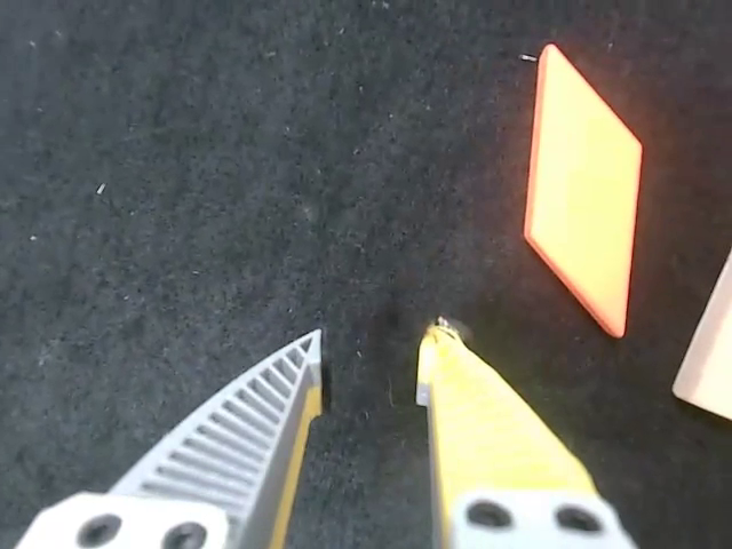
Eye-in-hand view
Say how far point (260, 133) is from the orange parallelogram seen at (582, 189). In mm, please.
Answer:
84 mm
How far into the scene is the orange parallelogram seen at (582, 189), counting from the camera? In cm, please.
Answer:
12.8 cm
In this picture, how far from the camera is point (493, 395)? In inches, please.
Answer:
4.0 in
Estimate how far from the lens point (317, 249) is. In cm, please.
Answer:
14.0 cm
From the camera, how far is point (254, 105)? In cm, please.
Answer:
14.0 cm
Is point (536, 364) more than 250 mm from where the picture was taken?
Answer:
no
